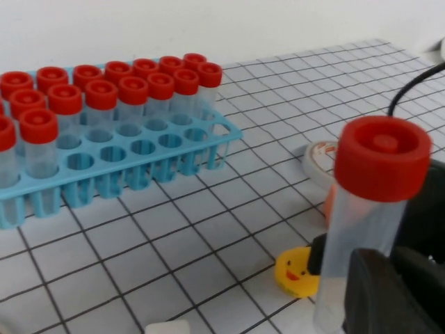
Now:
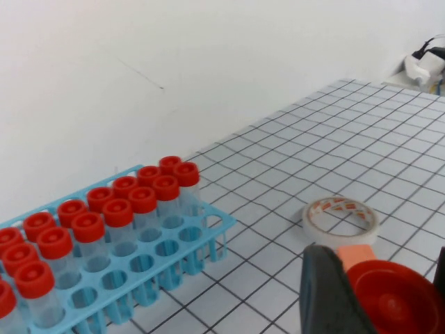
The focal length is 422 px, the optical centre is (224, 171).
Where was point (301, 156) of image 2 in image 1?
[318, 98]
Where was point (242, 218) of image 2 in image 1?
[246, 138]
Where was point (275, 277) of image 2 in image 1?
[264, 198]
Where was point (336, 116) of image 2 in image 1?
[363, 72]
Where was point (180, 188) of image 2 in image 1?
[199, 87]
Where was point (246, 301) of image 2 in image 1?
[231, 211]
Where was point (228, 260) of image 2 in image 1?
[223, 172]
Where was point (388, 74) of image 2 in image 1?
[423, 47]
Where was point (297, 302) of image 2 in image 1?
[279, 224]
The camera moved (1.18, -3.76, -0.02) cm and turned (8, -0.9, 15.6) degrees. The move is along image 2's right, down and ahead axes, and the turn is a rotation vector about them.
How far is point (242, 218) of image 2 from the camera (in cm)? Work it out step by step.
In image 1: (246, 138)
Lens distortion: small
Corrected for the turn = (246, 138) rotated by (-8, 0.9, -15.6) degrees = (251, 191)
Disparity in y = 191 - 218 = -27 px
Pixels from centre = 191 - 171 = 20 px
Depth = (focal length * move down - pixels from centre * move ahead) / disparity = (422 * (-3.76) - 20 * (-0.02)) / (-27) = (-1586.72 - (-0.4)) / (-27) = -1586.32 / (-27) = 58.8 cm
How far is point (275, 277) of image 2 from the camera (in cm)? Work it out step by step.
In image 1: (264, 198)
Lens distortion: small
Corrected for the turn = (264, 198) rotated by (-8, 0.9, -15.6) degrees = (285, 244)
Disparity in y = 244 - 277 = -33 px
Pixels from centre = 244 - 171 = 73 px
Depth = (focal length * move down - pixels from centre * move ahead) / disparity = (422 * (-3.76) - 73 * (-0.02)) / (-33) = (-1586.72 - (-1.46)) / (-33) = -1585.26 / (-33) = 48.0 cm
